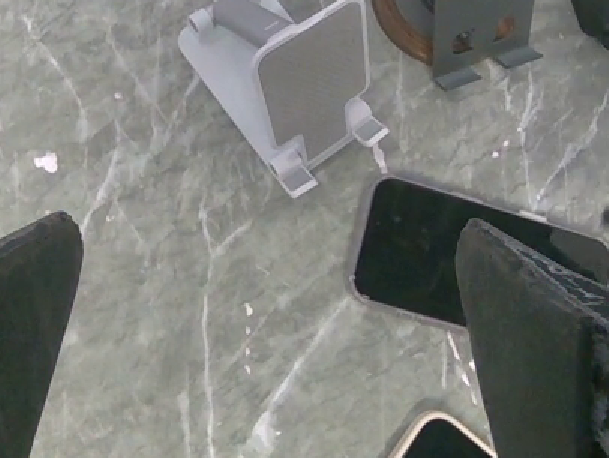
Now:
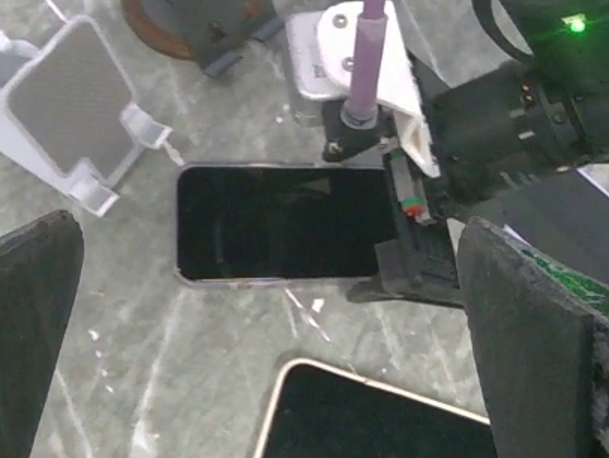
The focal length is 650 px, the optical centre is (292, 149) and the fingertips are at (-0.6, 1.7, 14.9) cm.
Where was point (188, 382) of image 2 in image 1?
[324, 392]
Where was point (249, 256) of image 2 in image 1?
[422, 288]
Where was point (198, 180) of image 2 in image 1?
[396, 193]
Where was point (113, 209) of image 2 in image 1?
[307, 193]
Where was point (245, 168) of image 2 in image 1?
[445, 195]
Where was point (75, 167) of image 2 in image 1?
[289, 141]
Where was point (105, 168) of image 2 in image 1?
[312, 150]
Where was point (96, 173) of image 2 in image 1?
[303, 152]
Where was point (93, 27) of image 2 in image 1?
[361, 10]
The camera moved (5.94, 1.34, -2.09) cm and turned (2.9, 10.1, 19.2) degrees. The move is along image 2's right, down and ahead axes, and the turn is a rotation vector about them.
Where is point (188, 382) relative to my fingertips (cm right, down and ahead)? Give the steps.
In image 1: (324, 392)
Lens distortion: small
Corrected for the turn = (324, 392) rotated by (-2.9, -10.1, -19.2) degrees = (296, 423)
Disparity in x = 296 - 188 = 108 px
Pixels from centre = 296 - 292 = 4 px
Depth = (focal length · move right - pixels from centre · move ahead) / disparity = (650 · 5.94 - 4 · (-2.09)) / 108 = (3861 - (-8.36)) / 108 = 3869.36 / 108 = 35.8 cm
Right of the camera = (x - centre x) · depth / focal length = (188 - 292) · 35.8 / 650 = -5.7 cm
Down from the camera = (y - centre y) · depth / focal length = (382 - 149) · 35.8 / 650 = 12.8 cm
Offset = (right, down, depth) - fingertips = (-5.7, 12.8, 35.8) - (-0.6, 1.7, 14.9) = (-5.1, 11.1, 20.9) cm
Would closing now pinch that exact spot? no
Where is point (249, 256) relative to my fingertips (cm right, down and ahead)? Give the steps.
In image 1: (422, 288)
Lens distortion: small
Corrected for the turn = (422, 288) rotated by (-2.9, -10.1, -19.2) degrees = (352, 287)
Disparity in x = 352 - 249 = 103 px
Pixels from centre = 352 - 292 = 60 px
Depth = (focal length · move right - pixels from centre · move ahead) / disparity = (650 · 5.94 - 60 · (-2.09)) / 103 = (3861 - (-125.4)) / 103 = 3986.4 / 103 = 38.7 cm
Right of the camera = (x - centre x) · depth / focal length = (249 - 292) · 38.7 / 650 = -2.6 cm
Down from the camera = (y - centre y) · depth / focal length = (256 - 149) · 38.7 / 650 = 6.4 cm
Offset = (right, down, depth) - fingertips = (-2.6, 6.4, 38.7) - (-0.6, 1.7, 14.9) = (-2.0, 4.7, 23.8) cm
Would closing now pinch that exact spot? no
